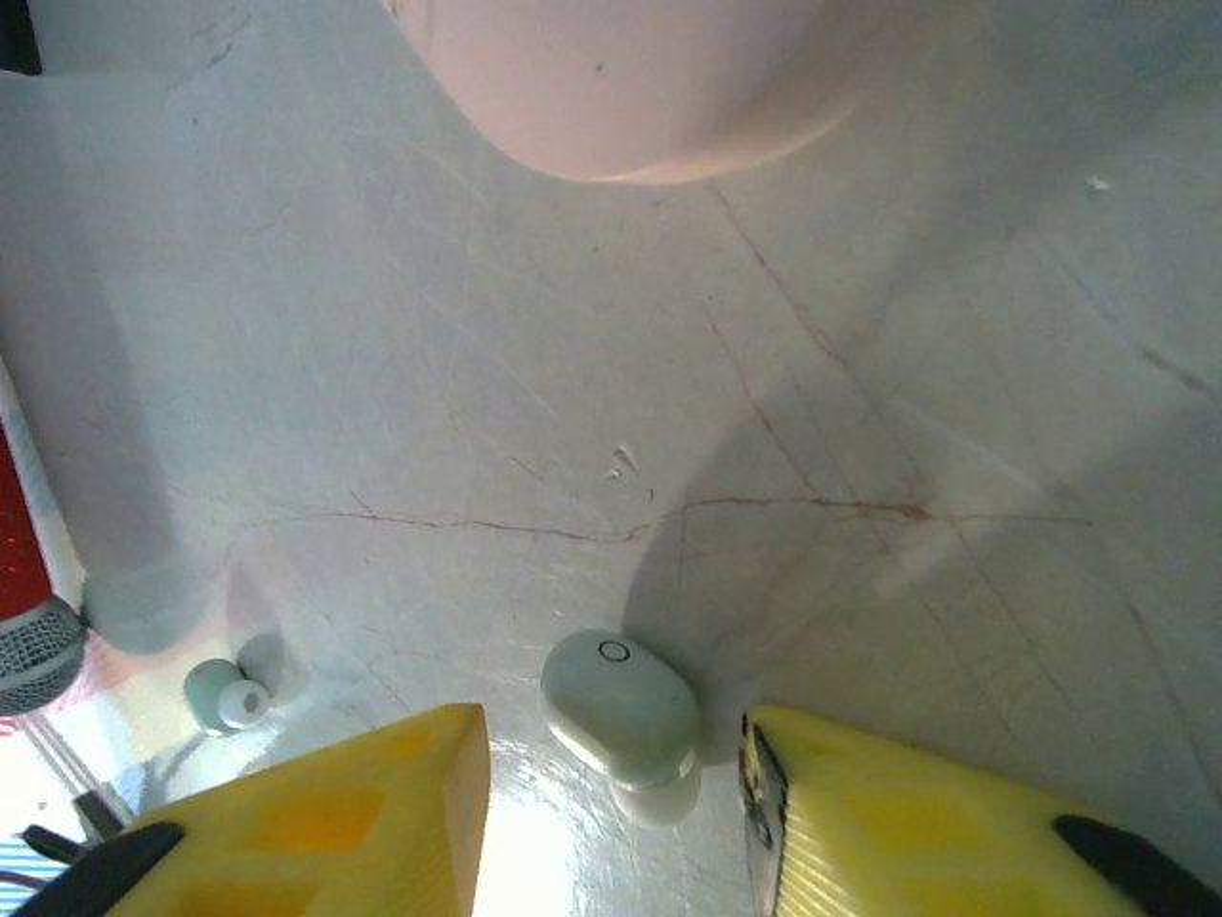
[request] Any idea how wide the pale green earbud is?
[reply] 16 millimetres
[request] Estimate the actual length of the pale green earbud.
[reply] 26 millimetres
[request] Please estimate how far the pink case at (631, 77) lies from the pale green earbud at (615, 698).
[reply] 70 millimetres
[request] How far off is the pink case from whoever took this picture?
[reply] 50 millimetres
